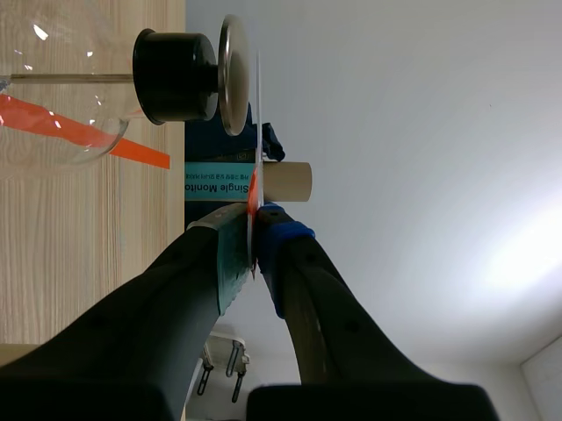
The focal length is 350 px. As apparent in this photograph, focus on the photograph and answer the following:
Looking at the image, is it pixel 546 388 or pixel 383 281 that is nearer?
pixel 383 281

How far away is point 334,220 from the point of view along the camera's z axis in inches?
58.78

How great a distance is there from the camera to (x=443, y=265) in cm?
167.9

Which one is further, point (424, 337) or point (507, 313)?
point (424, 337)

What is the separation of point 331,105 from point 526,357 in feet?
8.011

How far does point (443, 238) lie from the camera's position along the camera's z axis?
1.533m

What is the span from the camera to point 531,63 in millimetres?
998

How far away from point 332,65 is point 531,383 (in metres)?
2.692

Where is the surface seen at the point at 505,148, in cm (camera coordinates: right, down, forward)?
(76.9, -21.1, 119.3)

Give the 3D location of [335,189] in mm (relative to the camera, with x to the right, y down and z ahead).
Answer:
(192, -75, 1365)

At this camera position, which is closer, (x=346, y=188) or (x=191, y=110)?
(x=191, y=110)

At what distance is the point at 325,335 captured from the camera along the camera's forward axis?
6.5 cm

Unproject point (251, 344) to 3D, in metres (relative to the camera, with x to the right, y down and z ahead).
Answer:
(-0.252, 0.981, 2.475)

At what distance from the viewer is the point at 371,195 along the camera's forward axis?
1374mm

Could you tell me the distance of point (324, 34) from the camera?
0.978m

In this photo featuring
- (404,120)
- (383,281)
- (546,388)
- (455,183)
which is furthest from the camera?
(546,388)

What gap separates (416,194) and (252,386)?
201.2 cm

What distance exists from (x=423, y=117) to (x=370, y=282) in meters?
0.981

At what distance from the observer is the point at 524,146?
3.880 ft

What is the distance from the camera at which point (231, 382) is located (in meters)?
2.518

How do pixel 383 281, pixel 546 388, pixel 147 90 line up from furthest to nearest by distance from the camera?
pixel 546 388 > pixel 383 281 > pixel 147 90

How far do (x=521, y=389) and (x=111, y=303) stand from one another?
10.470ft

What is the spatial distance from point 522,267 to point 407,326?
0.789 meters
